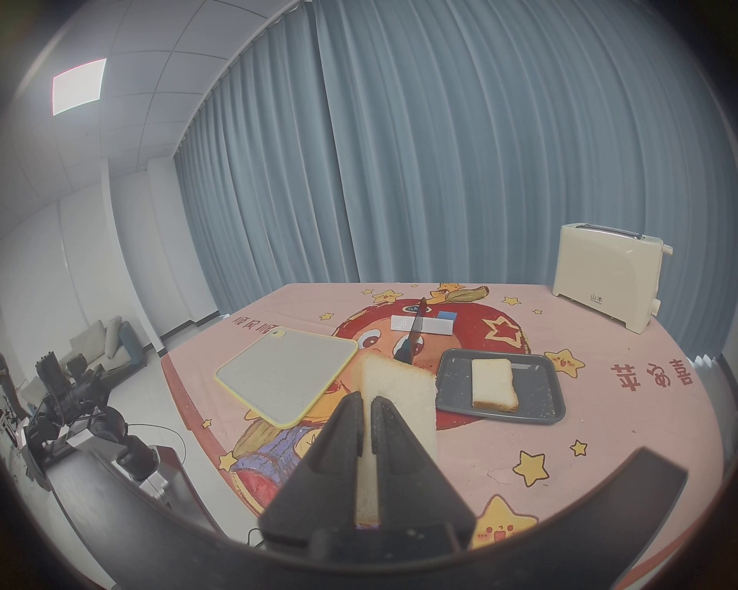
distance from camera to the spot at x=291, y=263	156.8 cm.
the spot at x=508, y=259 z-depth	82.5 cm.
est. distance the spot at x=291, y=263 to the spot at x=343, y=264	56.6 cm.
